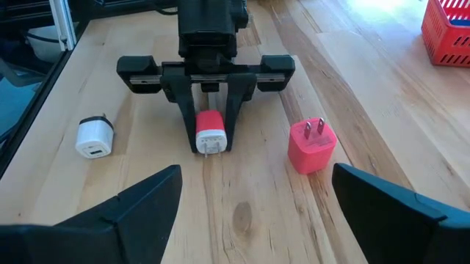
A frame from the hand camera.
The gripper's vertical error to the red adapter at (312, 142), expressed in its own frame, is 1 inch down.
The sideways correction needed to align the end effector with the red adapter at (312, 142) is 2 inches to the right.
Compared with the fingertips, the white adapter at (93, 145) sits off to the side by 6 inches to the left.
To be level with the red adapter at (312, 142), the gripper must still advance 4 inches.
